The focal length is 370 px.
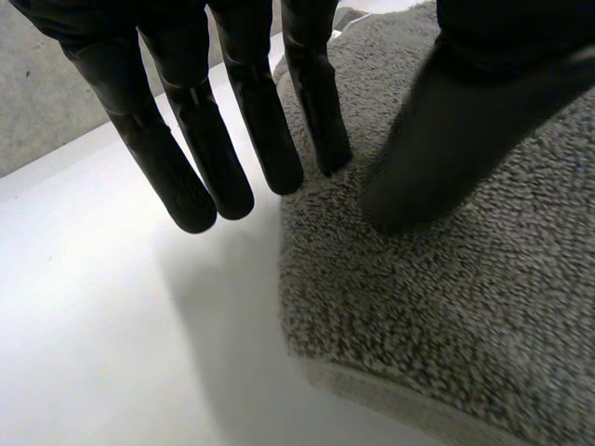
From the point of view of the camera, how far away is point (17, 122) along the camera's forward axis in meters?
0.505

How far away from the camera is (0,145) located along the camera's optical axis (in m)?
0.505

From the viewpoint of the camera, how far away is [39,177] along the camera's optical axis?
1.486 ft

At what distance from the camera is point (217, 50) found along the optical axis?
596mm

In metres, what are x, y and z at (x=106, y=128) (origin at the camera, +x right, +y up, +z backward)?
(-0.280, 0.142, -0.529)

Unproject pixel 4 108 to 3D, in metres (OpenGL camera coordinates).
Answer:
(-0.400, 0.161, -0.492)

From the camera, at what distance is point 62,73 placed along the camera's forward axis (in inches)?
20.09

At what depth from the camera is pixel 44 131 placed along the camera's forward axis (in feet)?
1.719

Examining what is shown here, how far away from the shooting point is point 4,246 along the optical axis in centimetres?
29.0

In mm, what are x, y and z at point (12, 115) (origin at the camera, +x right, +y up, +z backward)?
(-395, 153, -500)

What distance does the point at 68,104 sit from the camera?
0.527m

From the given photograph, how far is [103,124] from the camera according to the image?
55.7 cm
